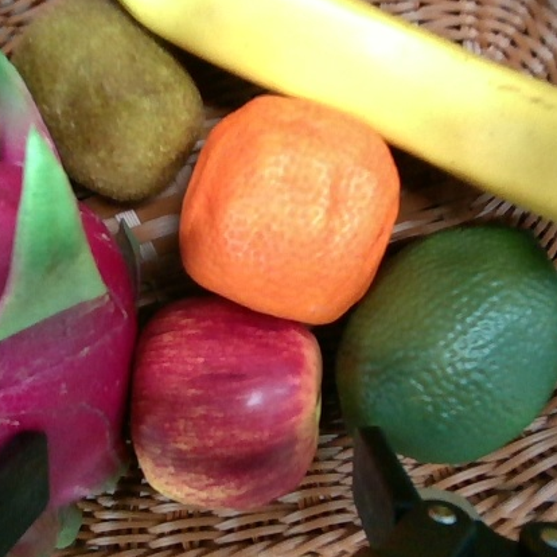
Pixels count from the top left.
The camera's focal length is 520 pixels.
Shift the hand to face the apple: how much over and up or down in metres?
Answer:
Needs 0.008 meters right and 0.028 meters up to point at the apple.
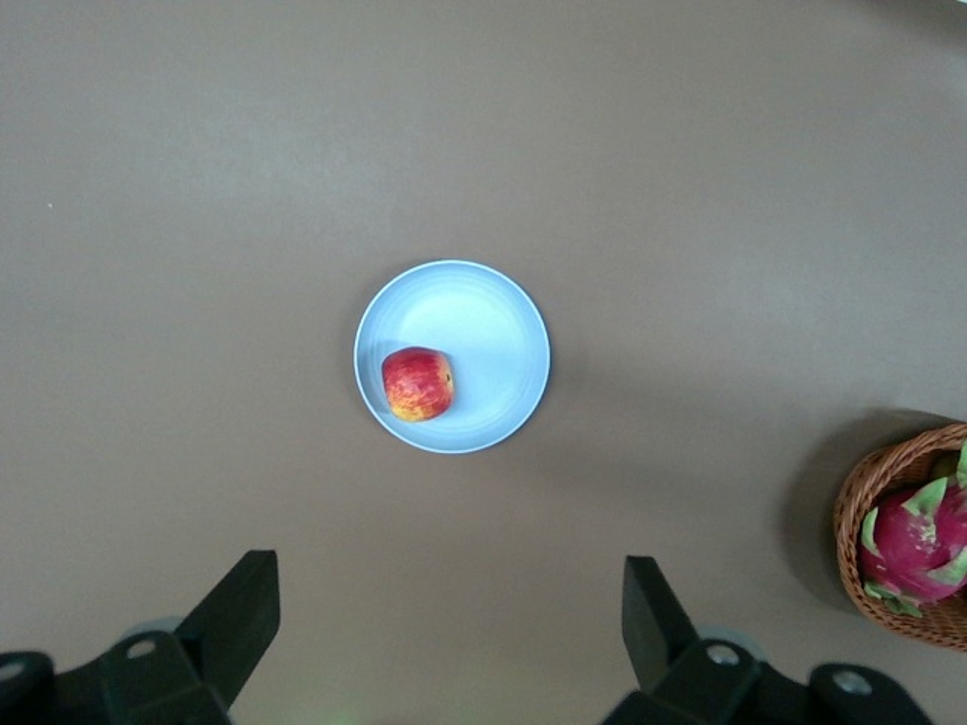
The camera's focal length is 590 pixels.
Shift the hand to face the apple at (417,378): how much over and up or down in metres?
Answer:
Needs 0.057 meters left and 0.019 meters up to point at the apple at (417,378).
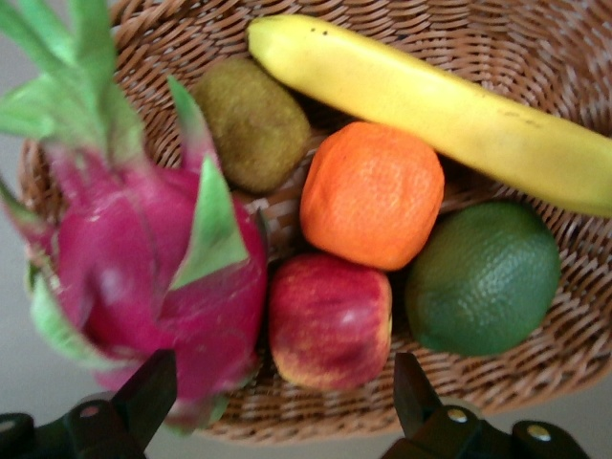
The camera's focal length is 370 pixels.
Shift the hand to face the apple: how much over and up or down in metres?
Answer:
Needs 0.020 meters right and 0.029 meters up to point at the apple.
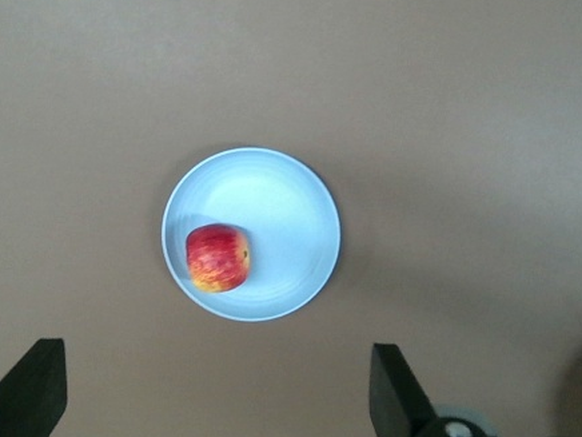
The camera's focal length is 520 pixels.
Shift the hand to face the blue plate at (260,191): how much over and up or down in metres?
Answer:
Needs 0.021 meters right and 0.009 meters up to point at the blue plate.
